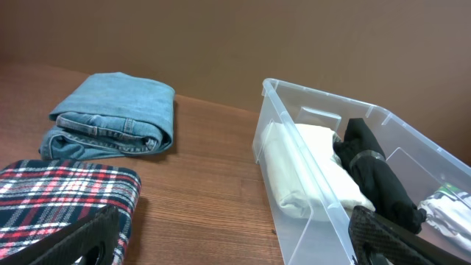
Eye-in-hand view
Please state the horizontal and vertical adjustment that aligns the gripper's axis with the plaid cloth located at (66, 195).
0.160 m left and 0.079 m down
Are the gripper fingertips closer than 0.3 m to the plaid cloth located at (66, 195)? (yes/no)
Yes
